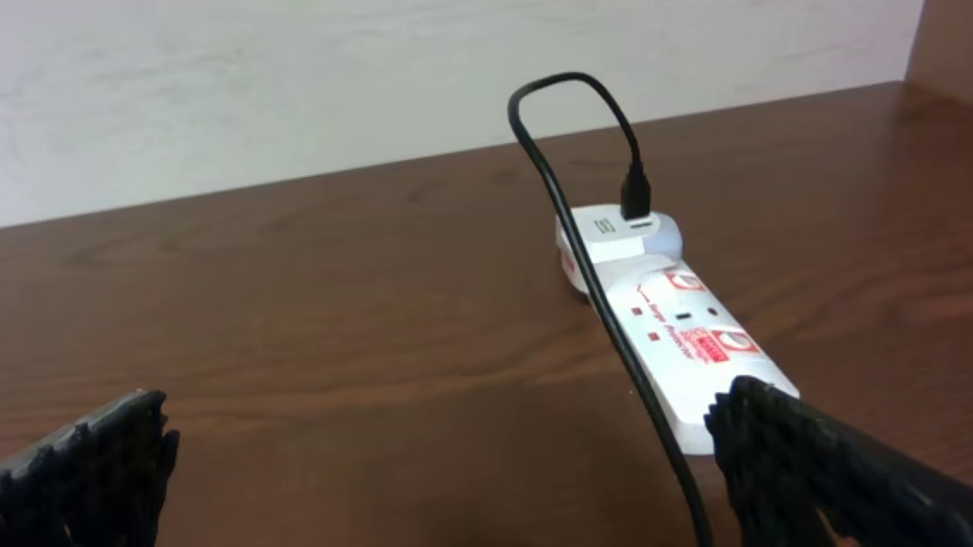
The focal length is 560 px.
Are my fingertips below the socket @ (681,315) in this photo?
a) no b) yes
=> b
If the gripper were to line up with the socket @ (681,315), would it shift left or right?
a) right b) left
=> a
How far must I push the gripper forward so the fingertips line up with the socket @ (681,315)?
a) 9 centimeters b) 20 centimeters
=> b
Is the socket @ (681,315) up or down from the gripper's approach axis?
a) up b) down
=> b
